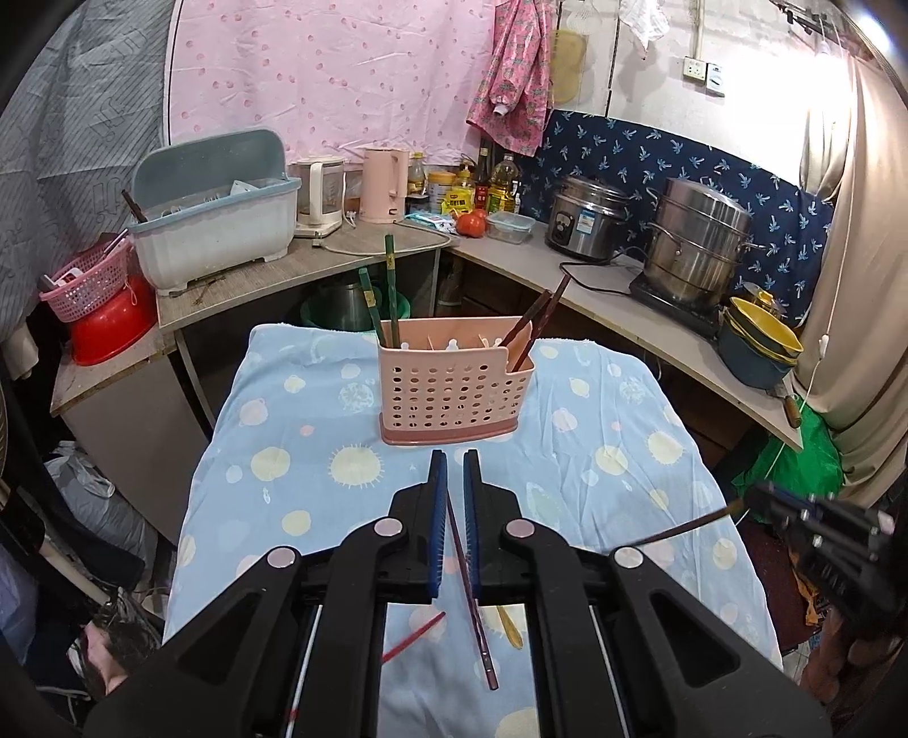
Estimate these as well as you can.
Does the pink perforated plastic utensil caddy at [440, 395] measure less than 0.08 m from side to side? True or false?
false
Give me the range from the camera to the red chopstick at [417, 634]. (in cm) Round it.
roughly 25 cm
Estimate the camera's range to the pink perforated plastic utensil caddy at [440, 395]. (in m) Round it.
roughly 0.40 m
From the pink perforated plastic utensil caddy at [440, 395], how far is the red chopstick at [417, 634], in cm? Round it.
roughly 26 cm
